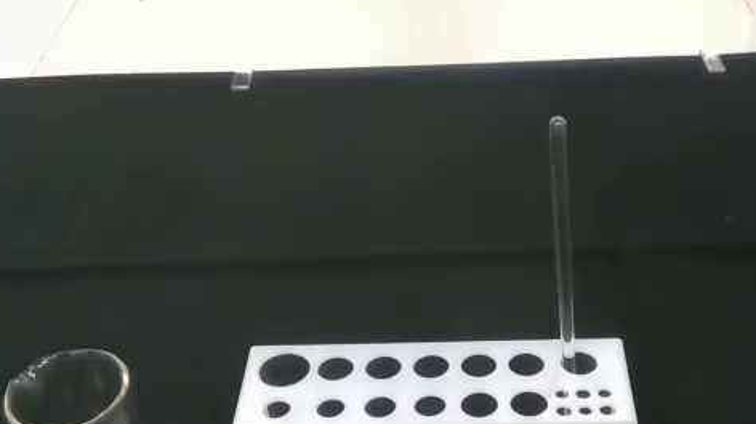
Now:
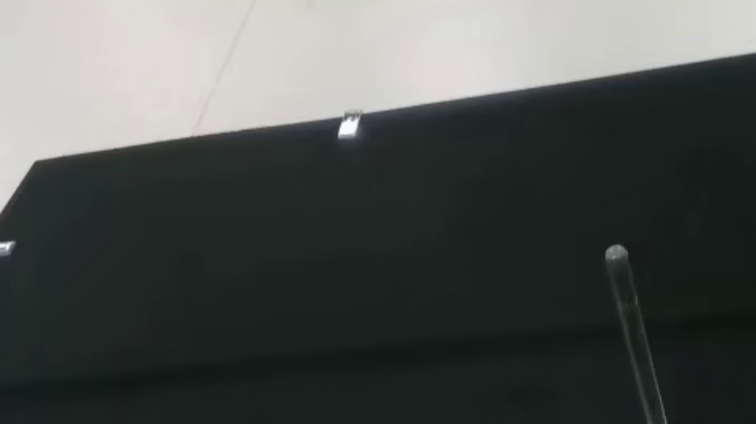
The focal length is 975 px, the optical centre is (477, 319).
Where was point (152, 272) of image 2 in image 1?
[52, 186]
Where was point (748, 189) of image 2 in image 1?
[598, 160]
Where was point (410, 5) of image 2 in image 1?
[247, 9]
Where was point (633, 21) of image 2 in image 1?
[463, 51]
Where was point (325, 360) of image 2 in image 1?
[234, 267]
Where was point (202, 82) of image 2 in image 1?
[23, 56]
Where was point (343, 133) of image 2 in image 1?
[236, 85]
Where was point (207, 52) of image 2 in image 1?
[29, 27]
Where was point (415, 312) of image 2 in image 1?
[316, 234]
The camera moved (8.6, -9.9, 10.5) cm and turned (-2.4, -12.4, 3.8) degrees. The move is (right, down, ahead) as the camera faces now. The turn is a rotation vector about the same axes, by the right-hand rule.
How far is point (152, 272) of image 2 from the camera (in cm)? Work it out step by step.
Match in image 1: (52, 186)
Lens distortion: small
Corrected for the turn = (52, 186) rotated by (2.4, 12.4, -3.8) degrees = (275, 174)
Shift in x = 275 − 152 = 123 px
Pixels from centre = 275 − 477 = -202 px
Depth = (focal length × move right − pixels from centre × move ahead) / shift = (975 × 8.6 − (-202) × 10.5) / 123 = (8385 − (-2121)) / 123 = 10506 / 123 = 85.4 cm
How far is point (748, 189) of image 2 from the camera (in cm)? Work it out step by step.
Match in image 1: (598, 160)
Lens distortion: small
Corrected for the turn = (598, 160) rotated by (2.4, 12.4, -3.8) degrees = (810, 93)
Shift in y = 93 − 189 = -96 px
Pixels from centre = 93 − 319 = -226 px
Depth = (focal length × move down − pixels from centre × move ahead) / shift = (975 × (-9.9) − (-226) × 10.5) / (-96) = (-9652.5 − (-2373)) / (-96) = -7279.5 / (-96) = 75.8 cm
